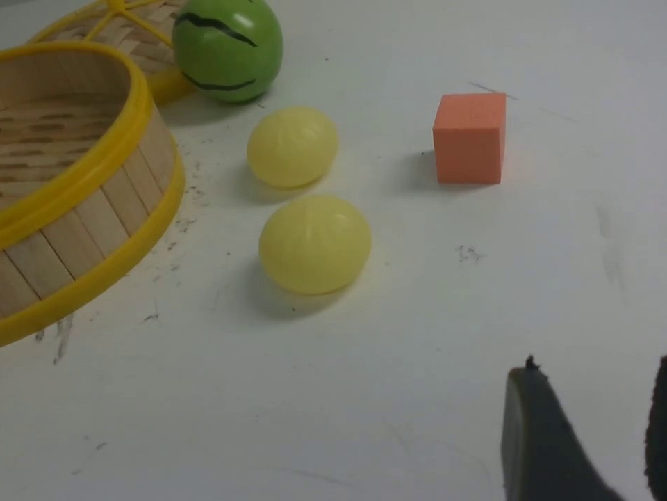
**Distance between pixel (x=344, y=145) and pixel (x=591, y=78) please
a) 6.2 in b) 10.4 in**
a)

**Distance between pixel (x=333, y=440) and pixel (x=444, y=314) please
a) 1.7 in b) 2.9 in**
b)

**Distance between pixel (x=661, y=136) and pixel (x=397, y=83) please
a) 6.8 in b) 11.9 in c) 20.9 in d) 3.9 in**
a)

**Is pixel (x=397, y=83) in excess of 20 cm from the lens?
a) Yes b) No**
a)

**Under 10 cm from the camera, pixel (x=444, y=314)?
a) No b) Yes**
a)

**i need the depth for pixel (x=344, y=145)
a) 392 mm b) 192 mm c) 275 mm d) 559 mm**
a)

